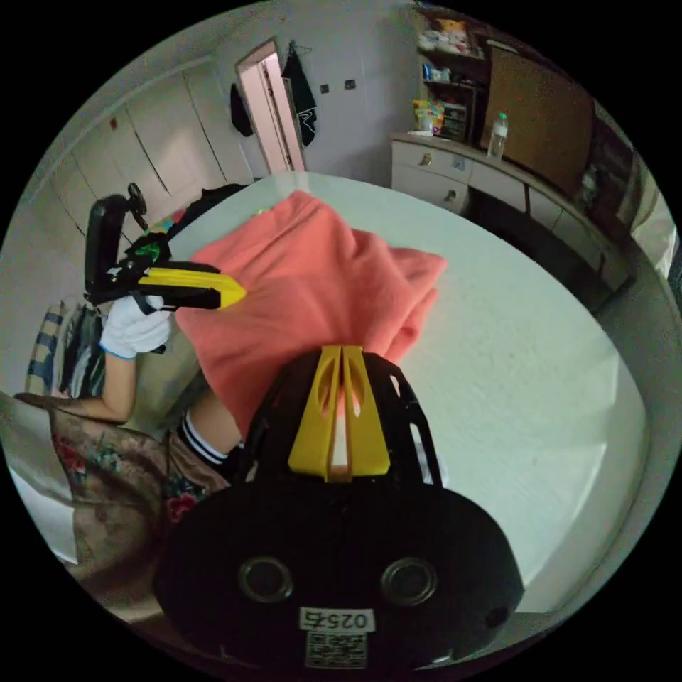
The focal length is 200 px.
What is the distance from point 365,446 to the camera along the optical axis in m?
0.07

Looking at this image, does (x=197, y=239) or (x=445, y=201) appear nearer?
(x=197, y=239)

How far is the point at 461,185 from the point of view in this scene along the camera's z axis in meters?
0.68

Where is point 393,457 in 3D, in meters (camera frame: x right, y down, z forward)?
(0.017, 0.038, 0.062)

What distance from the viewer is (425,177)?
780mm

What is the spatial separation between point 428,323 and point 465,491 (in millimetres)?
178

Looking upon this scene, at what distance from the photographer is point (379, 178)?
1.44 metres

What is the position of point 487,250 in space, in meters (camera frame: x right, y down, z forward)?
(0.235, -0.157, 0.254)

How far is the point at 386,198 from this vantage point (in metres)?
0.34

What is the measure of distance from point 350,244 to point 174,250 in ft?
1.67

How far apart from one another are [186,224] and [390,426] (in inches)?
51.51

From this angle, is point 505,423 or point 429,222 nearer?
point 505,423

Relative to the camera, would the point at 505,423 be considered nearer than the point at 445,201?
Yes

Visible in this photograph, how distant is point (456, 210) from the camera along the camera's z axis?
0.82 metres

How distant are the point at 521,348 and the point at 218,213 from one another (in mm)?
737

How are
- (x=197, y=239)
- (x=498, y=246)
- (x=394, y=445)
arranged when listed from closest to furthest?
(x=394, y=445), (x=498, y=246), (x=197, y=239)

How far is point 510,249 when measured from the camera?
25.4 cm

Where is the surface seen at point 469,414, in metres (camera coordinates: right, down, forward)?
(0.123, 0.066, 0.166)

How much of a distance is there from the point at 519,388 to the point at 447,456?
11.3 cm

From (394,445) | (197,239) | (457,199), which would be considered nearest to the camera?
(394,445)

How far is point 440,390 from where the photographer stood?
180mm

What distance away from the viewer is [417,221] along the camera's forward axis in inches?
11.61

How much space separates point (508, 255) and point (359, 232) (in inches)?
10.09
